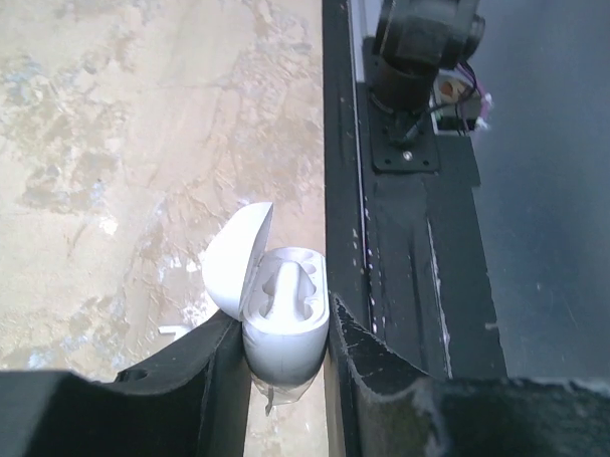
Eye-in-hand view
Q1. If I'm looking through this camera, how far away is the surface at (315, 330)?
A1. The surface at (315, 330) lies at roughly 102 millimeters from the camera.

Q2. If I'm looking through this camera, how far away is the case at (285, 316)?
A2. The case at (285, 316) lies at roughly 104 millimeters from the camera.

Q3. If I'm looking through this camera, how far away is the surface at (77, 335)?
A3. The surface at (77, 335) lies at roughly 326 millimeters from the camera.

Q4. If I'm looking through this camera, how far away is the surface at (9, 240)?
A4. The surface at (9, 240) lies at roughly 360 millimeters from the camera.

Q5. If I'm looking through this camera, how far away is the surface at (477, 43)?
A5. The surface at (477, 43) lies at roughly 328 millimeters from the camera.

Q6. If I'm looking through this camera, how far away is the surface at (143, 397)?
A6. The surface at (143, 397) lies at roughly 41 millimeters from the camera.

